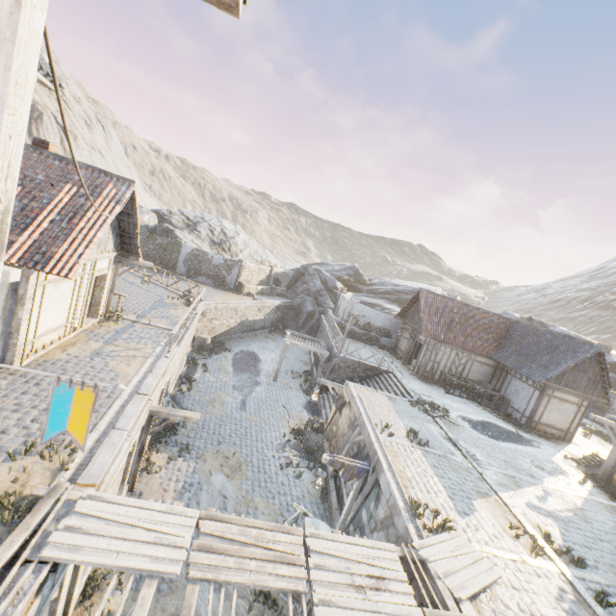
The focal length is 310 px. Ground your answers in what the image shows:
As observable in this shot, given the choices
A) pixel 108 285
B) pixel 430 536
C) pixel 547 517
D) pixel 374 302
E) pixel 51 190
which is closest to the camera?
pixel 430 536

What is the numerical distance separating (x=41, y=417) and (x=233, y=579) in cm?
584

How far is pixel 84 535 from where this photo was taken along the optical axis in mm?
4852

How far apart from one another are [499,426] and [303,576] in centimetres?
1615

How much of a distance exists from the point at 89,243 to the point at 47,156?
3.81 meters

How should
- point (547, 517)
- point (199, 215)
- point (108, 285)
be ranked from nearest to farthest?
point (547, 517) < point (108, 285) < point (199, 215)

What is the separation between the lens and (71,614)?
6.56 metres

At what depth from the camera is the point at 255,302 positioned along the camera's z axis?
2844cm

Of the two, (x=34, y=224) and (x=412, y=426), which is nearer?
(x=34, y=224)

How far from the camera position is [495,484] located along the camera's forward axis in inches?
429

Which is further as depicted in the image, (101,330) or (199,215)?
(199,215)

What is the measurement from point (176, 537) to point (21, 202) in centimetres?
976

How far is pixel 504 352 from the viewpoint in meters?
21.3

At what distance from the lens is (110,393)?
8.91m

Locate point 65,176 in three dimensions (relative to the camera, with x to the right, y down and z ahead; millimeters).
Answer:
(-7626, -4139, 9703)

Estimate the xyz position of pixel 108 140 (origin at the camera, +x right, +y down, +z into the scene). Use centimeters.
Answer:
(-5038, -4236, 7769)

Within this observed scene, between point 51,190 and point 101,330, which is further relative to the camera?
point 101,330

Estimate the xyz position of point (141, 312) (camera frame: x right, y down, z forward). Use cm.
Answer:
(-877, 23, 1627)

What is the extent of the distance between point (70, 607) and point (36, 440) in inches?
135

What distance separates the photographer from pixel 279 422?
16578 millimetres

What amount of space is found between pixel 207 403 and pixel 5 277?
12.3 metres

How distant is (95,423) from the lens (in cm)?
761

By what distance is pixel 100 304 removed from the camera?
1316 cm
